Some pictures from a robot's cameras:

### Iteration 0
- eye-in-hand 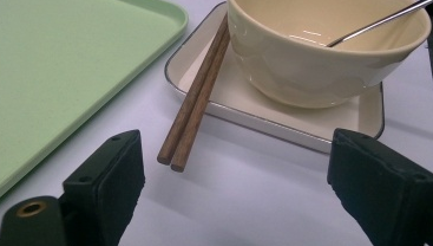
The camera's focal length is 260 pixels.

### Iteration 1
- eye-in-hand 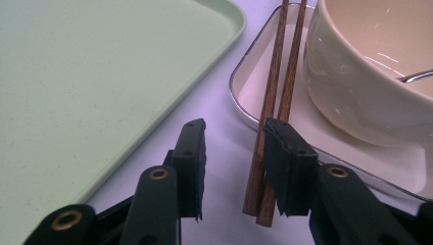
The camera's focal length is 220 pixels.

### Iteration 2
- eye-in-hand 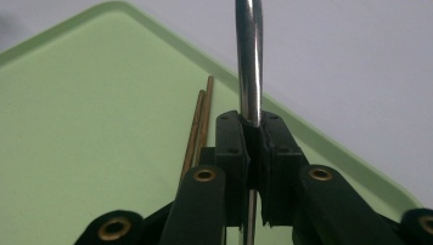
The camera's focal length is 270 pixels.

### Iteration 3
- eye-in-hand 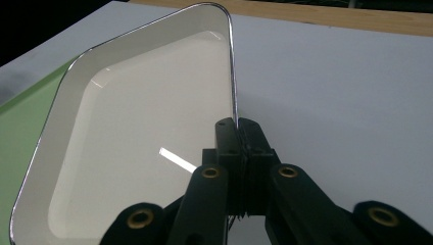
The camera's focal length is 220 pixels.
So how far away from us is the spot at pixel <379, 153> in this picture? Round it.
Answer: 20 centimetres
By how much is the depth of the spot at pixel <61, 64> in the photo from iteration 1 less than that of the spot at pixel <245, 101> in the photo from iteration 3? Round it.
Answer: 12 centimetres
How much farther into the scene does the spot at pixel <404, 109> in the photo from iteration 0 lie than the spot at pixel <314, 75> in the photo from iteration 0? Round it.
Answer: 6 centimetres
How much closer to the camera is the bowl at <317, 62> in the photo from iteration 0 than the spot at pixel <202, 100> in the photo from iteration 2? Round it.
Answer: 8 centimetres
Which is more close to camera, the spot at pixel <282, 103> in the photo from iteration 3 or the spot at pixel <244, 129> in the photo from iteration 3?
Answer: the spot at pixel <244, 129> in the photo from iteration 3
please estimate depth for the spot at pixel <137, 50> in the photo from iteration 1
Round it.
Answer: 17 centimetres
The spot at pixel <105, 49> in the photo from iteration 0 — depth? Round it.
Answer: 22 centimetres
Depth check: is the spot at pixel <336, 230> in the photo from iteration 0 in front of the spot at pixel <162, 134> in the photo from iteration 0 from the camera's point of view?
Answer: yes
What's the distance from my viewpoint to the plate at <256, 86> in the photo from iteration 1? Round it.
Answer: 17 centimetres
